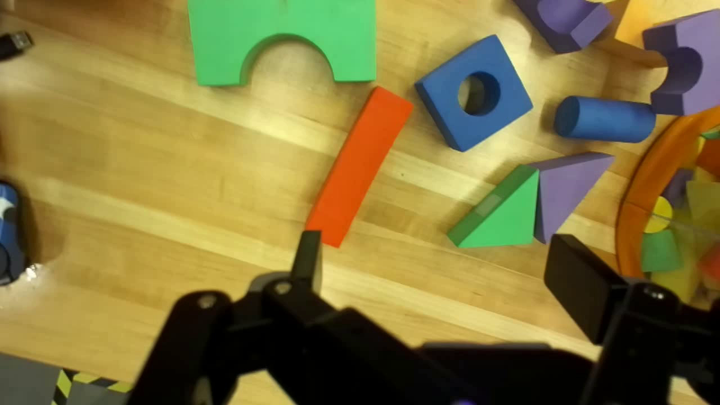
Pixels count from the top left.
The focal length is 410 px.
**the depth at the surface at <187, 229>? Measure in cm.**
40.8 centimetres.

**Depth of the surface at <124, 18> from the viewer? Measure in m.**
0.359 metres.

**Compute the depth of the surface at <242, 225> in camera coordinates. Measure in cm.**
41.0 centimetres.

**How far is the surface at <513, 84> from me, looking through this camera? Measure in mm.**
361 millimetres.

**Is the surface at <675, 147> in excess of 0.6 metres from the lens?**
No.

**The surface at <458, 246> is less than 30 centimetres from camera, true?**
No.

